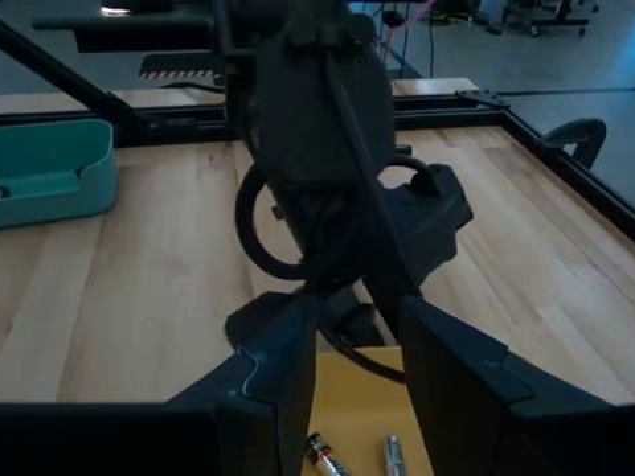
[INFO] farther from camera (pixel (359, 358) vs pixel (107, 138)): Pixel (107, 138).
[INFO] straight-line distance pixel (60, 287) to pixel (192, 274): 10.8cm.
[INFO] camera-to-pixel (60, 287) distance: 35.3cm.
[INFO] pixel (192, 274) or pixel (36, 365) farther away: Pixel (192, 274).
